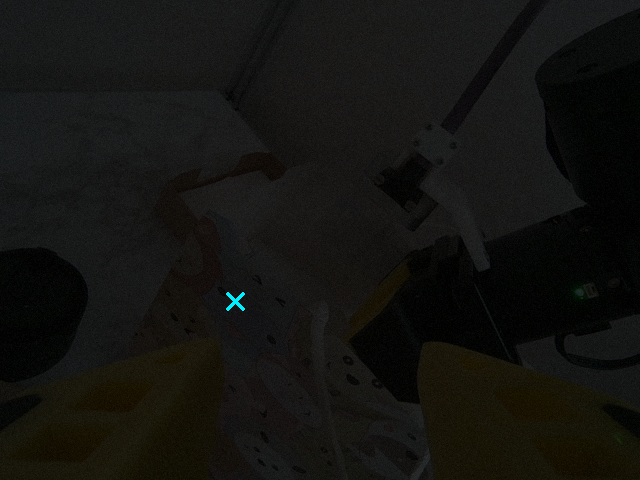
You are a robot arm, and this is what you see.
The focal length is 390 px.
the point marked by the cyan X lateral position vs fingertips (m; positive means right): -0.046
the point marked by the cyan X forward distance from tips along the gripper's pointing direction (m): 0.093
